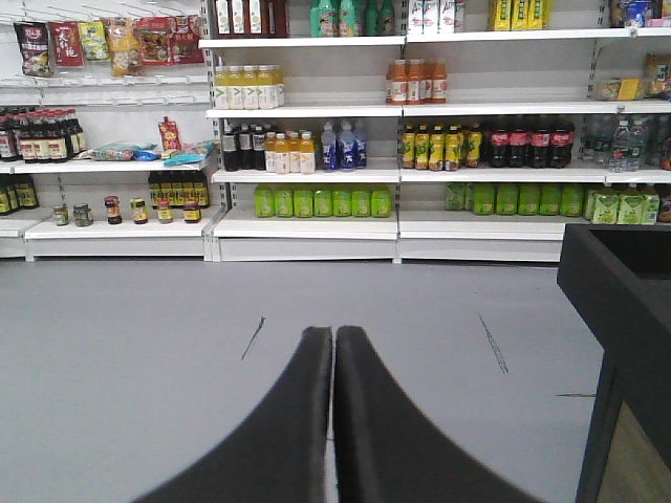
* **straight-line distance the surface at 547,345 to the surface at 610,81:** 4.1 ft
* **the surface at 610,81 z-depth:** 7.4 ft
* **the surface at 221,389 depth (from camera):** 5.3 ft
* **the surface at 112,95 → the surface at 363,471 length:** 9.6 ft
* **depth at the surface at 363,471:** 0.2 ft
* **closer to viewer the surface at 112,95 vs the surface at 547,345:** the surface at 547,345
